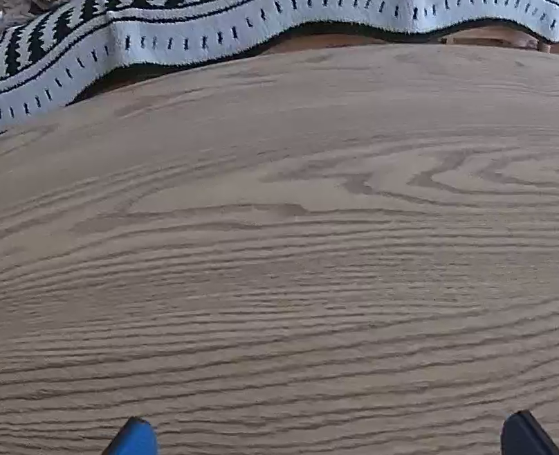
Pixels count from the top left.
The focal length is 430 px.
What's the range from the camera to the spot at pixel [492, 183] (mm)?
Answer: 208 mm
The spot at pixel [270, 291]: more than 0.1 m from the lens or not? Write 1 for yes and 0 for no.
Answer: 1
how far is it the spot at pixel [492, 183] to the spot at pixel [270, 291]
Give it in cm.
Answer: 13.2 cm
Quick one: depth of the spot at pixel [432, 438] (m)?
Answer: 0.122 m
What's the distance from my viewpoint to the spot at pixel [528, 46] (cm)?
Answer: 89.9 cm
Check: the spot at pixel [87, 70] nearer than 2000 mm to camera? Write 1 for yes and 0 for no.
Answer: 1
